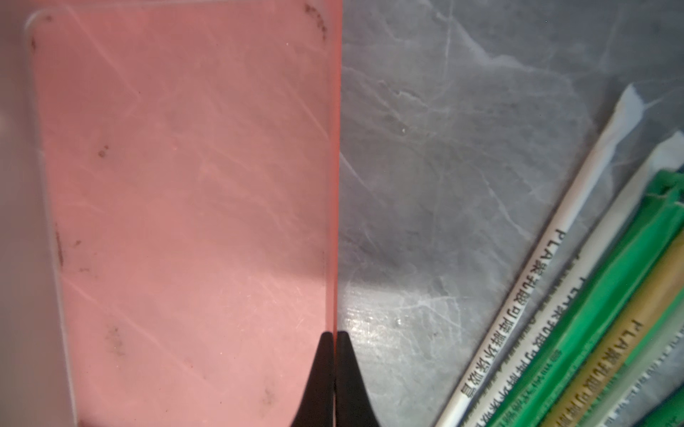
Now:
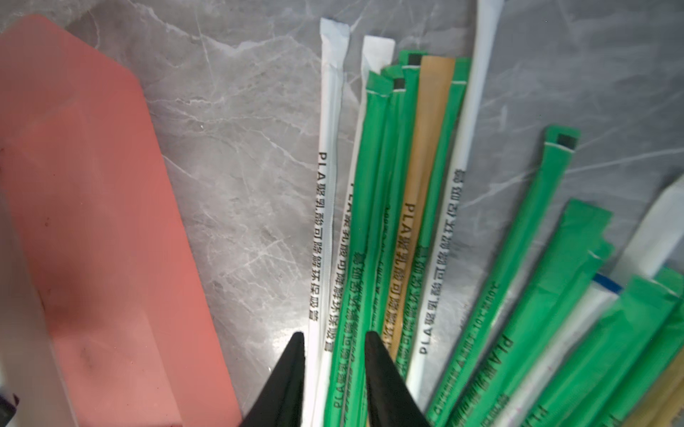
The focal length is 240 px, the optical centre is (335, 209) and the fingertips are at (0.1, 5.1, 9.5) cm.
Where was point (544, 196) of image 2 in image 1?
out of view
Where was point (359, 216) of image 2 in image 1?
[579, 315]
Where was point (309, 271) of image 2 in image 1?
[477, 342]
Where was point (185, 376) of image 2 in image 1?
out of view
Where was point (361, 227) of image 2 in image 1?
[575, 326]
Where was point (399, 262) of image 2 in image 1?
[599, 374]
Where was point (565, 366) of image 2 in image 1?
out of view
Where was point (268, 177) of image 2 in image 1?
[467, 225]
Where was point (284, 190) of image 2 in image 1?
[481, 247]
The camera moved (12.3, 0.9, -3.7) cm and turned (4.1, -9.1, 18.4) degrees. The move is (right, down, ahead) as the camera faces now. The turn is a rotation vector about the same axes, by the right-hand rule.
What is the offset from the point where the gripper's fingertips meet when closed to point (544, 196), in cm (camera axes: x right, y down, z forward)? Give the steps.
Match in image 1: out of view, so can't triangulate
Estimated depth ≈ 10.9 cm
Right of the camera = (x − centre x) × depth ÷ focal length = (544 − 335) × 10.9 ÷ 240 = 9.5 cm
Down from the camera = (y − centre y) × depth ÷ focal length = (196 − 209) × 10.9 ÷ 240 = -0.6 cm
From the fingertips = (right, down, depth) − fingertips = (9.5, -0.6, 10.9) − (0.1, 5.1, 9.5) = (9.4, -5.7, 1.4) cm
Between the fingers? no
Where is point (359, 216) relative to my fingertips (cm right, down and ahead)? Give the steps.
Match in image 1: (579, 315)
Lens distortion: small
With the camera's turn undone = (579, 315) rotated by (-4.1, 9.1, -18.4) degrees = (713, 251)
Shift in x = 713 − 359 = 354 px
Pixels from centre = 713 − 335 = 378 px
Depth = (focal length × move right − pixels from centre × move ahead) ÷ shift = (240 × 12.3 − 378 × (-3.7)) ÷ 354 = (2952 − (-1398.6)) ÷ 354 = 4350.6 ÷ 354 = 12.3 cm
Right of the camera = (x − centre x) × depth ÷ focal length = (359 − 335) × 12.3 ÷ 240 = 1.2 cm
Down from the camera = (y − centre y) × depth ÷ focal length = (216 − 209) × 12.3 ÷ 240 = 0.4 cm
From the fingertips = (right, down, depth) − fingertips = (1.2, 0.4, 12.3) − (0.1, 5.1, 9.5) = (1.1, -4.7, 2.8) cm
Between the fingers? no
